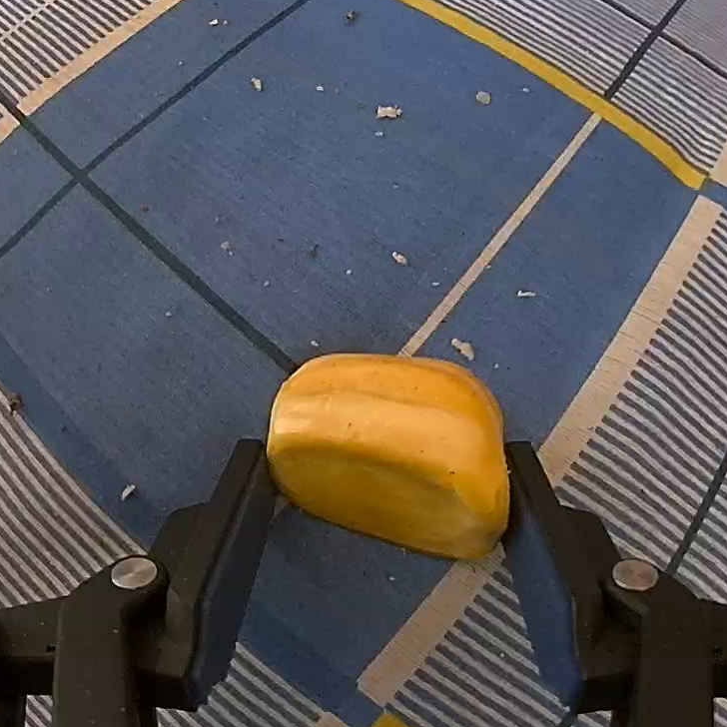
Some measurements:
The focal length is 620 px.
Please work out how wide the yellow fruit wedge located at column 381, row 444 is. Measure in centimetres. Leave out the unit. 4.2
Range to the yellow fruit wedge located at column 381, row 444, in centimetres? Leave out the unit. 10.0
